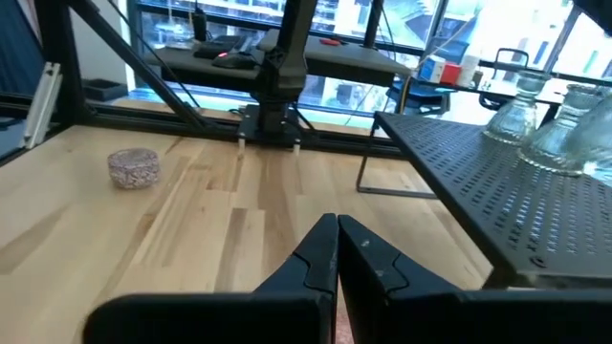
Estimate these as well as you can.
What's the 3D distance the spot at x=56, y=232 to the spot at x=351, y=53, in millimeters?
930
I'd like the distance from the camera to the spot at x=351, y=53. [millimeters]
1030
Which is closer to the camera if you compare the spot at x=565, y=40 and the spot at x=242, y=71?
spot at x=242, y=71
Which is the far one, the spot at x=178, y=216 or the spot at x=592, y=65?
spot at x=592, y=65
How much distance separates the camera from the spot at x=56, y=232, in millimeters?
333
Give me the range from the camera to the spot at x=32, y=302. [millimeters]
261
